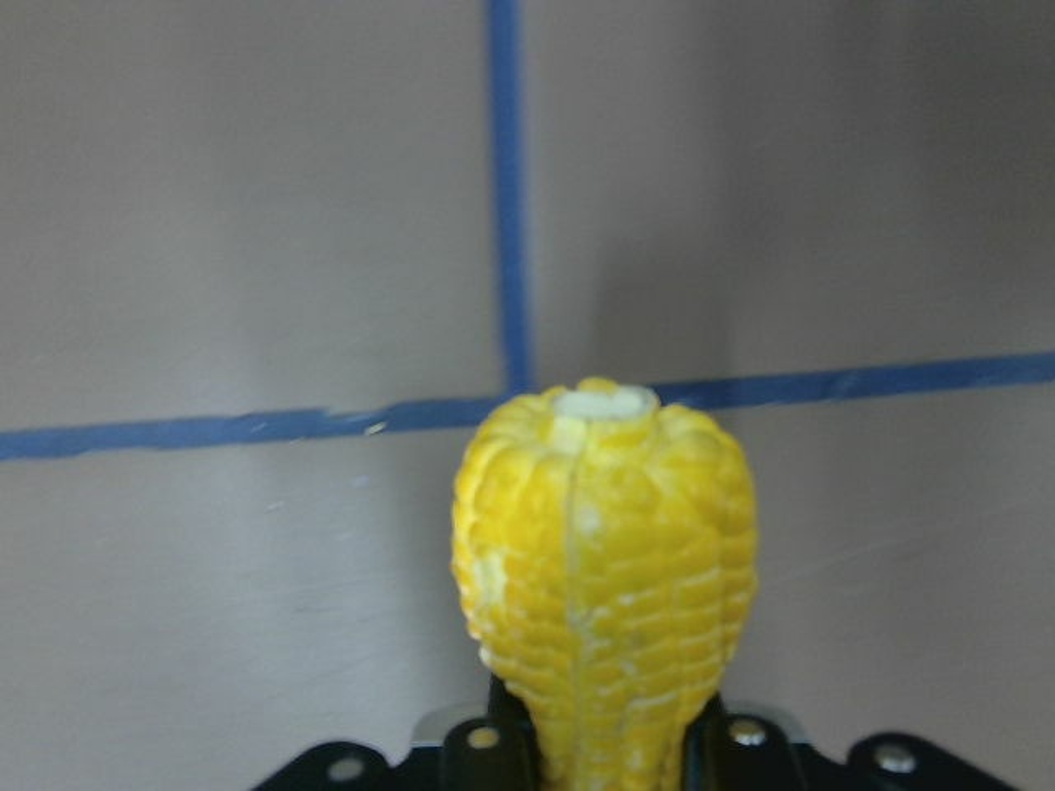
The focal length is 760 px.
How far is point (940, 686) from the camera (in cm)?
27.4
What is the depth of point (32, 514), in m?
0.26
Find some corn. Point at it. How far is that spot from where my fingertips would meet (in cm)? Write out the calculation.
Where the fingertips would meet: pixel (591, 672), depth ≈ 16.0 cm
Corn: pixel (602, 567), depth ≈ 11.2 cm
Forward = object depth - fingertip depth = 11.2 - 16.0 = -4.8 cm
Right of the fingertips ≈ -0.2 cm
Down from the fingertips ≈ -3.3 cm
Distance = sqrt(forward^2 + right^2 + down^2) = sqrt((-4.8)^2 + (-0.2)^2 + (-3.3)^2) = 5.8 cm
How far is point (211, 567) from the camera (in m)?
0.26
